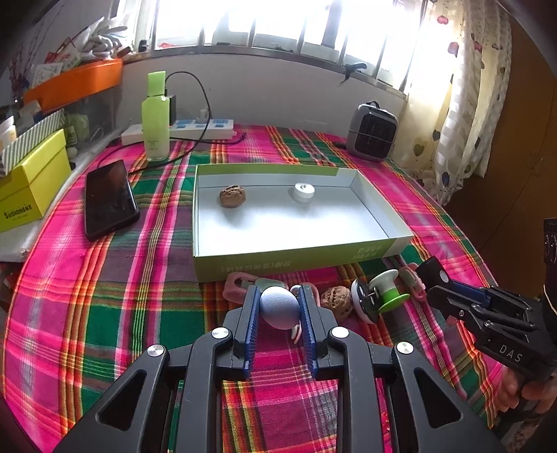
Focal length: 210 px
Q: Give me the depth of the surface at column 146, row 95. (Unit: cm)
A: 41.6 cm.
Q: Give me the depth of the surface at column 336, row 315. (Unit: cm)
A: 15.5 cm.
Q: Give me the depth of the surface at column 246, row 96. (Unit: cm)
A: 51.2 cm.
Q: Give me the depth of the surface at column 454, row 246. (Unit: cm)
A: 28.7 cm.
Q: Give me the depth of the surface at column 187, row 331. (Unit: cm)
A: 14.2 cm.
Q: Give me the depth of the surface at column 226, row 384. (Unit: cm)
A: 12.1 cm.
